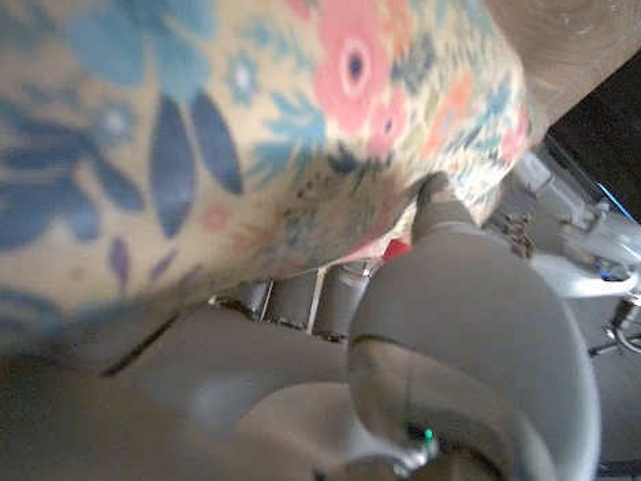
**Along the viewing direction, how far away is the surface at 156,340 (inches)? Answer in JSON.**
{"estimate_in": 2.5}

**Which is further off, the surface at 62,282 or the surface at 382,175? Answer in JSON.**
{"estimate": "surface at 382,175"}

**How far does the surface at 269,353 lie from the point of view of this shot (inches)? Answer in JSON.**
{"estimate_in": 2.6}

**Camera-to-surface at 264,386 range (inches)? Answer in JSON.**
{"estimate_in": 2.4}

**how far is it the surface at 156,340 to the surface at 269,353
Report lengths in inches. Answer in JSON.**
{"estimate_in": 0.9}

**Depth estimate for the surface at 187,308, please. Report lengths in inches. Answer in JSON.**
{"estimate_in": 2.8}

